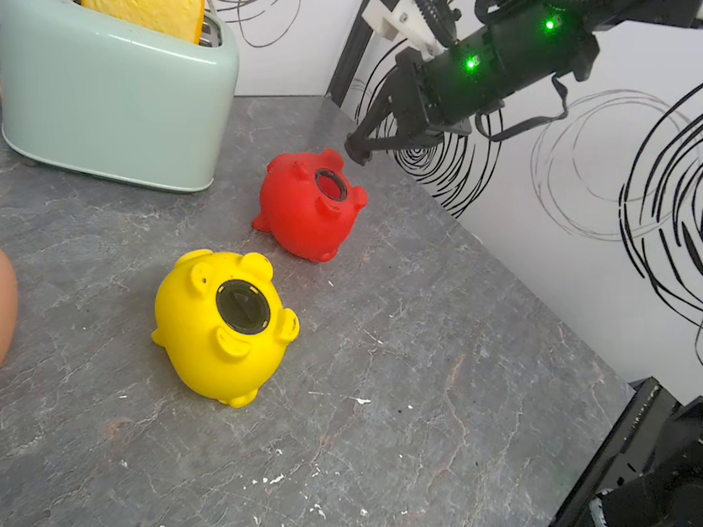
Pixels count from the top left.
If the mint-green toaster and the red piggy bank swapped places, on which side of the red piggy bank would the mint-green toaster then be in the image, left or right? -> right
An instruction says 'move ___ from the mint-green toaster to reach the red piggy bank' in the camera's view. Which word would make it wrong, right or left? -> left
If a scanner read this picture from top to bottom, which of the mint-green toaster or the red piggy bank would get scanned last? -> the red piggy bank
